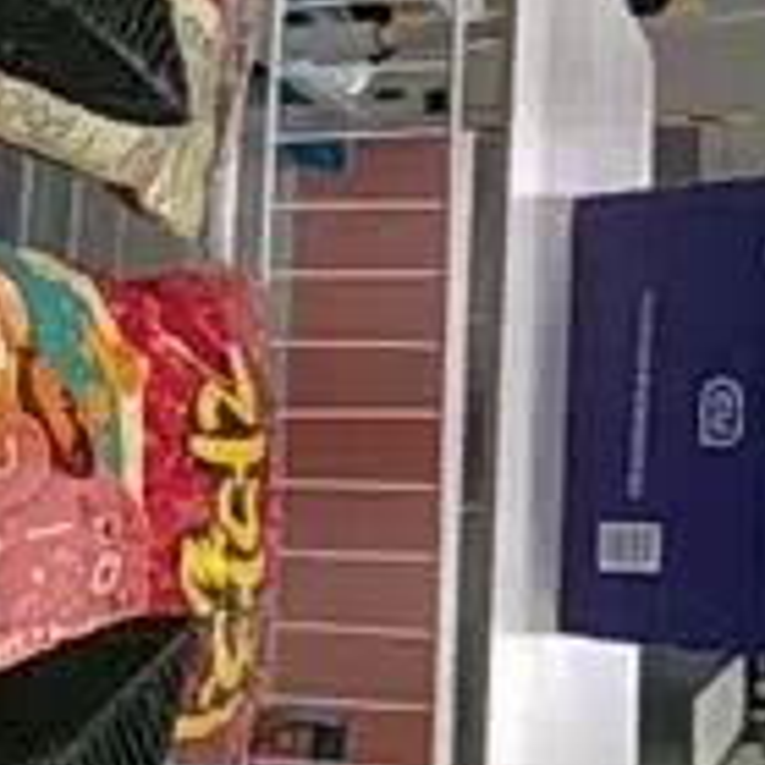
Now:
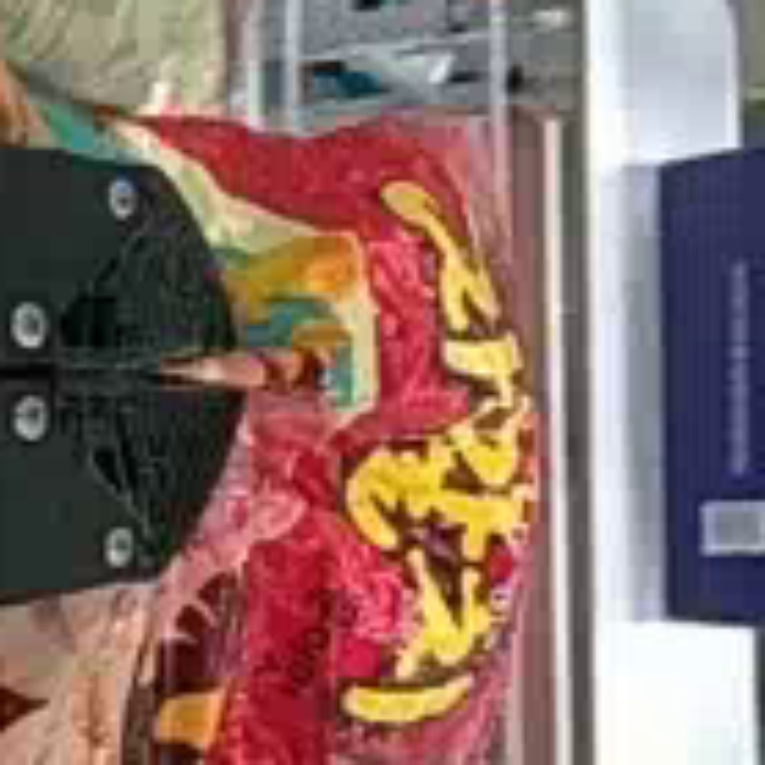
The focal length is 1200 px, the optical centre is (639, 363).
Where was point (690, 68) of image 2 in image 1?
[609, 105]
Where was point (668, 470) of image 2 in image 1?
[568, 490]
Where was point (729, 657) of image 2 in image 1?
[616, 672]
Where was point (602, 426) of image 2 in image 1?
[507, 446]
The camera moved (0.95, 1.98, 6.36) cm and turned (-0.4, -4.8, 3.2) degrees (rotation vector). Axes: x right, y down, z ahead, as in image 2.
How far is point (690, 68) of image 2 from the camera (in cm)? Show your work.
In image 1: (609, 105)
Lens distortion: small
Without the rotation = (609, 105) rotated by (0.4, 4.8, -3.2) degrees = (695, 95)
Parallax in y = 95 - 68 = 27 px
Pixels from centre = 95 - 363 = -268 px
Depth = (focal length * move down - pixels from centre * move ahead) / parallax = (1200 * 1.98 - (-268) * 6.36) / 27 = (2376 - (-1704.48)) / 27 = 4080.48 / 27 = 151.1 cm
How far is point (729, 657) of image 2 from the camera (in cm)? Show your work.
In image 1: (616, 672)
Lens distortion: small
Without the rotation = (616, 672) rotated by (0.4, 4.8, -3.2) degrees = (734, 662)
Parallax in x = 734 - 729 = 5 px, too small to triangulate
Depth by eye ~ 145.6 cm
